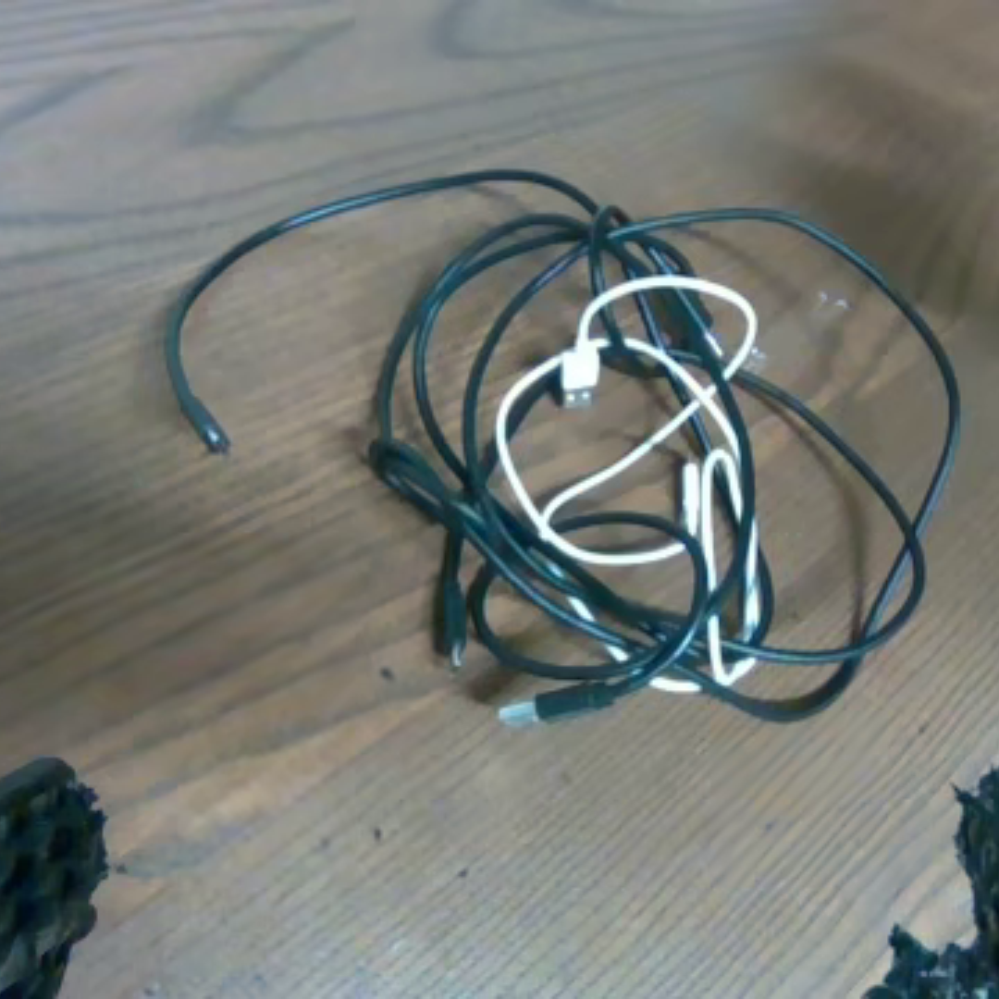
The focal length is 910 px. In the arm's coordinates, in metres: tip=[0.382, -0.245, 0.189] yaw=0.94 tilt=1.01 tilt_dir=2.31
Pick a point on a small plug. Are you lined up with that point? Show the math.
Small plug: at (578, 373)
Spot straight below the gripper: (318, 942)
Error right in the image ~ 0.075 m
Error up in the image ~ 0.211 m
Image right, in the arm's axes = (cos(yaw), sin(yaw)) = (cos(0.94), sin(0.94)) = (0.590, 0.808)
Image up, in the arm's axes = (-sin(yaw), cos(yaw)) = (-0.808, 0.590)
Move = error right * image right + error up * image up = 0.075 * (0.590, 0.808) + 0.211 * (-0.808, 0.590) = (-0.126, 0.185) m
New position = tip + move = (0.382, -0.245) + (-0.126, 0.185) = (0.256, -0.060) m
Distance to move = sqrt((-0.126)**2 + 0.185**2) = 0.224 m
Lined up (within 0.02 m)? 0.224 >= 0.02, so no
